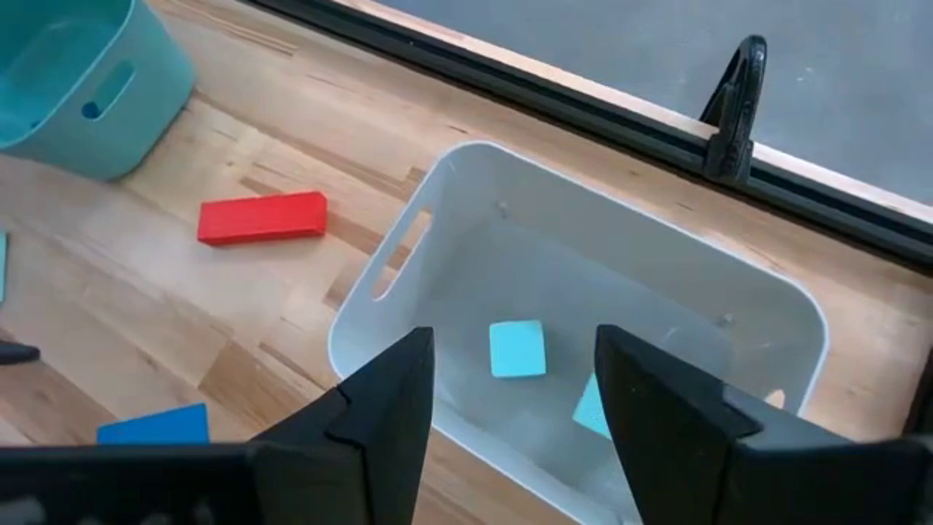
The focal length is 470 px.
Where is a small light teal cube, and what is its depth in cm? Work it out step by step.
Location: (516, 336)
Opposite edges: (515, 320), (519, 377)
Size in pixels = sqrt((519 - 515)^2 + (377 - 320)^2) = 57 px
Physical size: about 3.1 cm
Depth = focal length * physical size / size in pixels = 470 * 3.1 / 57 = 25.6 cm
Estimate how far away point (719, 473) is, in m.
0.061
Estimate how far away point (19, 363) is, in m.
0.340
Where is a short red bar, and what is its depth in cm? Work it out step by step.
Location: (277, 218)
Opposite edges: (199, 225), (325, 213)
Size in pixels = sqrt((325 - 199)^2 + (225 - 213)^2) = 127 px
Physical size: about 9.4 cm
Depth = focal length * physical size / size in pixels = 470 * 9.4 / 127 = 34.8 cm
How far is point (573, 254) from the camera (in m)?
0.301
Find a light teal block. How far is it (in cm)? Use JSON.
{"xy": [588, 414], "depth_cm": 27.5}
